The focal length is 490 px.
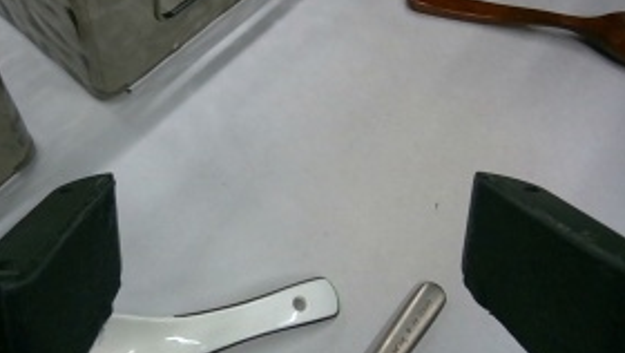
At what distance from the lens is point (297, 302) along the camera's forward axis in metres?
0.199

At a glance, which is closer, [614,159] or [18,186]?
[18,186]

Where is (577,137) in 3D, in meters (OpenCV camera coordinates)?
(0.144, -0.022, 0.284)

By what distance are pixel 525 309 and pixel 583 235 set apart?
0.060 feet

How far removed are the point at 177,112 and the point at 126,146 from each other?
0.030 meters

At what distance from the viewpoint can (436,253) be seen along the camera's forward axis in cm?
23.2

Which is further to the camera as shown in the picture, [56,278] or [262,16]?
[262,16]

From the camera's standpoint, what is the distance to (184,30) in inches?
9.00

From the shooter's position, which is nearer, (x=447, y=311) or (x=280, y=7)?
(x=447, y=311)

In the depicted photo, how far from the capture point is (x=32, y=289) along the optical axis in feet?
0.198

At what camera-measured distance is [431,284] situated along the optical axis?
0.734 ft

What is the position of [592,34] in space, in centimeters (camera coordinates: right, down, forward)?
(16.5, -8.5, 30.7)

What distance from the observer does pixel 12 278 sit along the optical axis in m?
0.059

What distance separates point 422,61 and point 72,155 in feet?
0.628

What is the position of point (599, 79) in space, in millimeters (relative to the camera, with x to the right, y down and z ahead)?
(168, -58, 307)

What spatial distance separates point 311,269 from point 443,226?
0.069 metres

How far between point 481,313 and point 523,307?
0.483 feet

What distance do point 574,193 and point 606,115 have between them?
0.061m

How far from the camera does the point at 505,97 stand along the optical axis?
0.283m

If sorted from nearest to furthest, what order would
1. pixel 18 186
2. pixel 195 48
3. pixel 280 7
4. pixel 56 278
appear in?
pixel 56 278 → pixel 18 186 → pixel 195 48 → pixel 280 7

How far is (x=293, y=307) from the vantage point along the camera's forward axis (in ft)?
0.647

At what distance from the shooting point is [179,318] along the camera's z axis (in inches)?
7.12

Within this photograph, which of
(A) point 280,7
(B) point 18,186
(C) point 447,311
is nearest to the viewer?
(B) point 18,186
